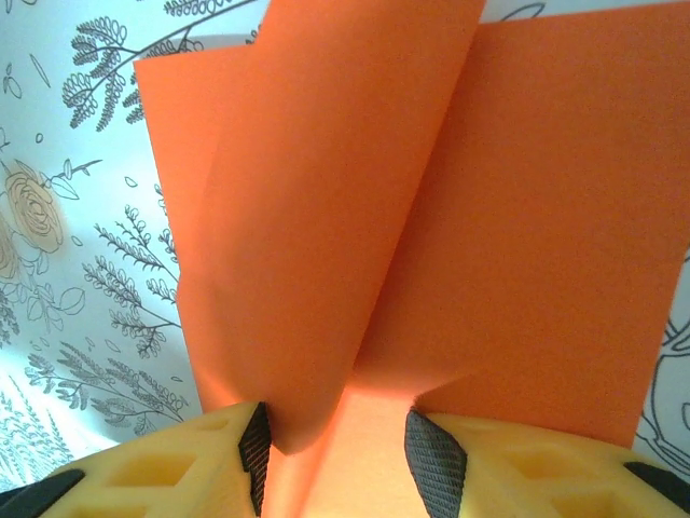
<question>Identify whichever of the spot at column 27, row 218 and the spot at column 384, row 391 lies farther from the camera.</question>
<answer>the spot at column 27, row 218</answer>
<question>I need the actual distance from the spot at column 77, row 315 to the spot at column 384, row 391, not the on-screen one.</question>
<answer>approximately 115 millimetres</answer>
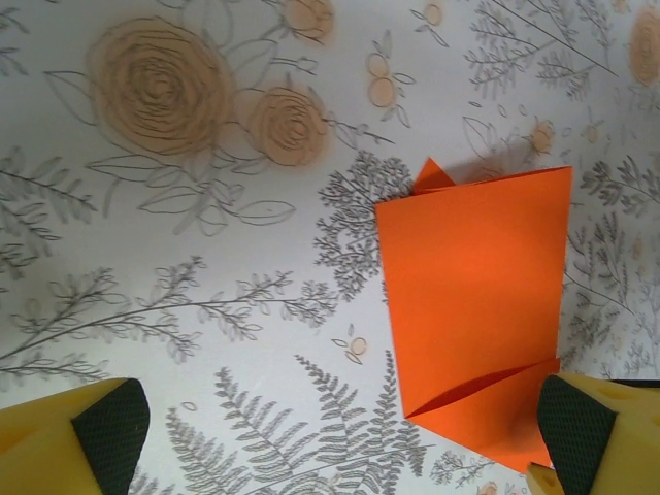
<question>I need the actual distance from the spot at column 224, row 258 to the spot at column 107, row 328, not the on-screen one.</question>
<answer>approximately 40 millimetres</answer>
